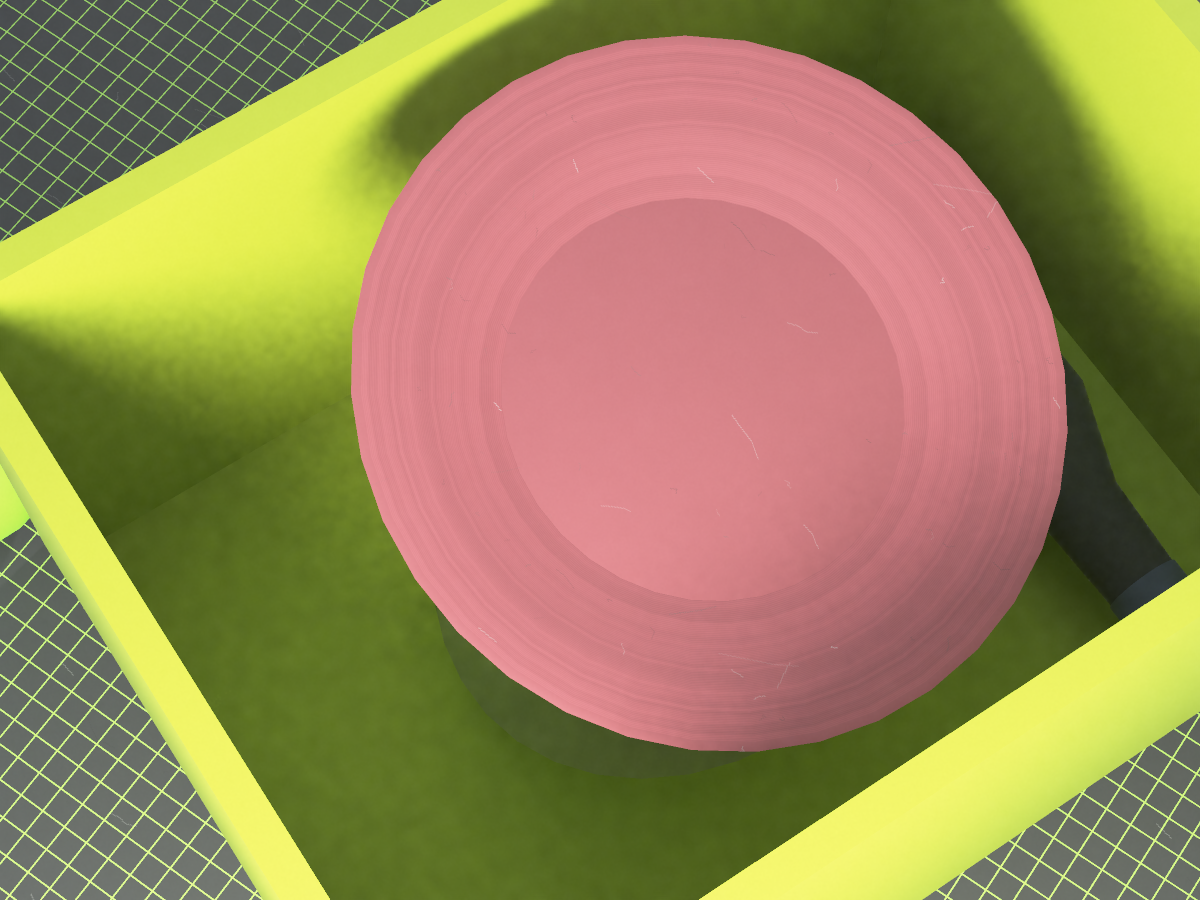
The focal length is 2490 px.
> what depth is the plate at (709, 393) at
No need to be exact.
About 80 cm.
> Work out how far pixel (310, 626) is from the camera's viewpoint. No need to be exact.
About 95 cm.
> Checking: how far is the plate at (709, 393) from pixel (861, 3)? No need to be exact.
About 24 cm.
